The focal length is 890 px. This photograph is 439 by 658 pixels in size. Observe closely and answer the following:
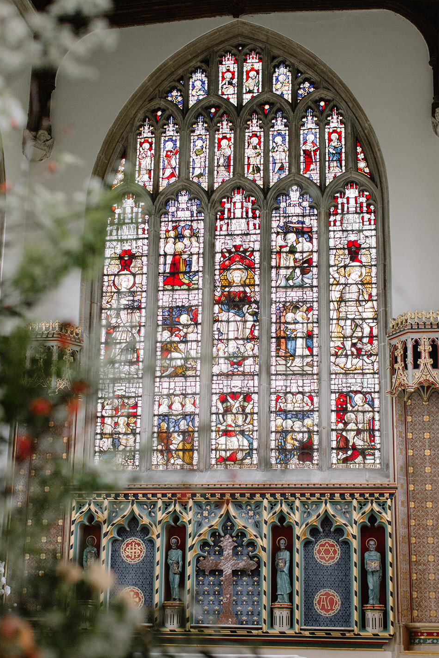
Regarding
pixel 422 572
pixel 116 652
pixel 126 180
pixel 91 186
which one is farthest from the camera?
pixel 91 186

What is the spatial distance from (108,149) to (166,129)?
0.81 meters

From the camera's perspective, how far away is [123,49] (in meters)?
11.2

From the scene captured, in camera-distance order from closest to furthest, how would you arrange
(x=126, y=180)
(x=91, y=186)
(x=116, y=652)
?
(x=116, y=652)
(x=126, y=180)
(x=91, y=186)

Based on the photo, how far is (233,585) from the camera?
351 inches

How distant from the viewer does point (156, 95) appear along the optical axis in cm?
1125

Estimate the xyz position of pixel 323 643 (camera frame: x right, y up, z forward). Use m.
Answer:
(1.01, -3.04, 8.60)

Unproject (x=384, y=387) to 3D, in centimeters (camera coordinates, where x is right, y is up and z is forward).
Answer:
(180, -63, 969)

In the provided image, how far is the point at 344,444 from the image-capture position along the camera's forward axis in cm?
965

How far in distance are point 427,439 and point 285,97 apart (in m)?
4.59

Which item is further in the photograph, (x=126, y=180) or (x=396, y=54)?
(x=396, y=54)

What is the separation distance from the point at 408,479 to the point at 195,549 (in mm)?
2289

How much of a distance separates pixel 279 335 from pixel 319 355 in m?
0.53

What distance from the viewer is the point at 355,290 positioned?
10.2m

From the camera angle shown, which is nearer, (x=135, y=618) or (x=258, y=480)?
(x=135, y=618)

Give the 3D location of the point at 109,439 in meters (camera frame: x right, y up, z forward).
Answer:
(-1.26, -1.26, 10.19)

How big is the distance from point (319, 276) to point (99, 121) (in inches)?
132

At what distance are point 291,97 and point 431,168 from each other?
6.76ft

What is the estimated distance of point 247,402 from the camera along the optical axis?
9.98m

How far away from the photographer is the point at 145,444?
1374mm

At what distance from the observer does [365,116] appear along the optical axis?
10.5 meters

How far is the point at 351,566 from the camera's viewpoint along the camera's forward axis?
8.85m

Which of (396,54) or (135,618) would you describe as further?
(396,54)
